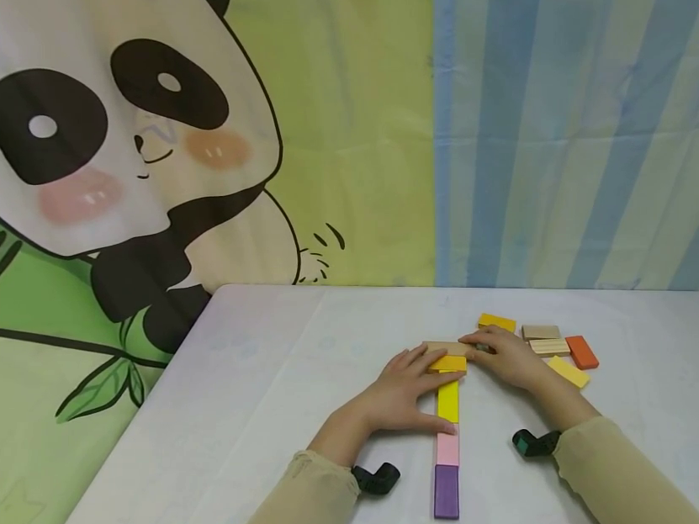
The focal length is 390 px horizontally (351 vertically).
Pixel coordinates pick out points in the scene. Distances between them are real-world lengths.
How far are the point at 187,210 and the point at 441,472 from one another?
0.596 metres

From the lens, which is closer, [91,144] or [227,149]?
[91,144]

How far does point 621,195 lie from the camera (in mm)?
554

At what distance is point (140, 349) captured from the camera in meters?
0.683

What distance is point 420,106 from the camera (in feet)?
1.713

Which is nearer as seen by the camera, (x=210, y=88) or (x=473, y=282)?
(x=210, y=88)

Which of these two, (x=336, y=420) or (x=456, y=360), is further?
(x=456, y=360)

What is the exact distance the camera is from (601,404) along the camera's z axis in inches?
20.10

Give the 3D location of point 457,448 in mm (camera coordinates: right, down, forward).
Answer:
(142, 272, 496)

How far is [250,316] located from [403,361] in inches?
12.17

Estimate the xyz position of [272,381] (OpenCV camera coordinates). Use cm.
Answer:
(-11.8, 20.8, 64.1)

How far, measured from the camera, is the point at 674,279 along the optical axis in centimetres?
64.2

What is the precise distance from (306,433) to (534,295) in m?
0.479

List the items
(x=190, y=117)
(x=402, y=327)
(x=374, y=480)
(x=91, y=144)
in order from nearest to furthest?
(x=374, y=480)
(x=91, y=144)
(x=190, y=117)
(x=402, y=327)

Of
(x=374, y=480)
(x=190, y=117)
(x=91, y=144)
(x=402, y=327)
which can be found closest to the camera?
(x=374, y=480)

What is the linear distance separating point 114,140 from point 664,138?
0.744 m

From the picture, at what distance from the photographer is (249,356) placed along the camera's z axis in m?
0.690

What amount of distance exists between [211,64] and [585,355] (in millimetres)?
705

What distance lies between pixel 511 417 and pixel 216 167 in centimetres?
61.1

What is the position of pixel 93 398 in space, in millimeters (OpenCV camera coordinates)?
(-330, 200, 570)

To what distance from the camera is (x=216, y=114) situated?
60.1cm

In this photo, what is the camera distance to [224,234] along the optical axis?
76.3 cm

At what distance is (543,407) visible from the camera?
19.67 inches
